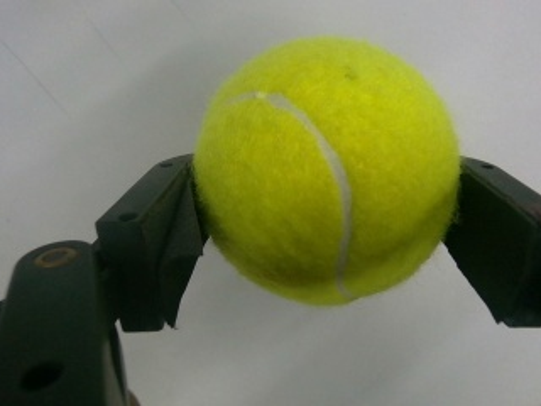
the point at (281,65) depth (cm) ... 8
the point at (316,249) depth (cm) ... 8
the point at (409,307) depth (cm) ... 18
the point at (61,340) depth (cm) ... 6
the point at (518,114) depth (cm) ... 17
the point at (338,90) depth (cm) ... 8
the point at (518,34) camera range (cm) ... 17
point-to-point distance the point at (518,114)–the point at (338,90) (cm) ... 15
